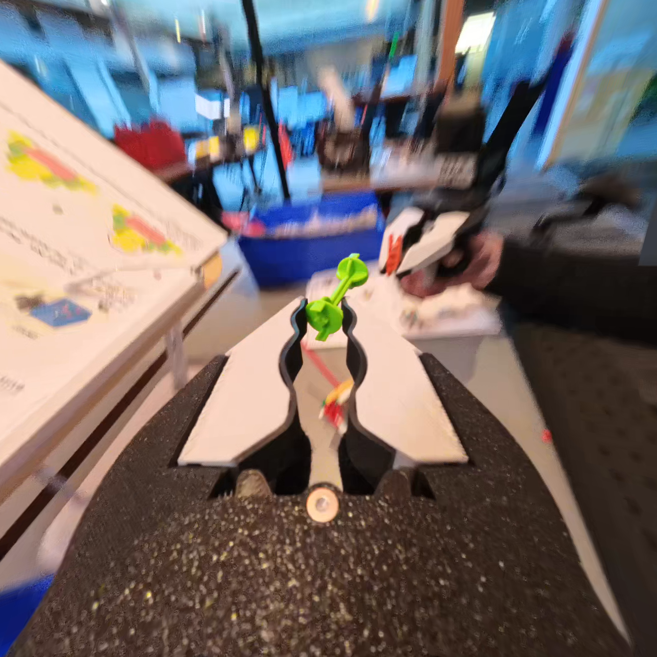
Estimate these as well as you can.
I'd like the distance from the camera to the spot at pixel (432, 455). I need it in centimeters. That's 6.4 cm.
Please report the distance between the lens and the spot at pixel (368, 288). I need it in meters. Its depth is about 0.496 m.
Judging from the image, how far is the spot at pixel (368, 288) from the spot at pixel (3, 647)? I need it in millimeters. It's about 514 mm.
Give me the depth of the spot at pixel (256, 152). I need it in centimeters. About 321.9 cm from the camera.
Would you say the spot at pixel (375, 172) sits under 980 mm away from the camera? Nope.
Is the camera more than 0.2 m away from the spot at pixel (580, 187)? Yep.
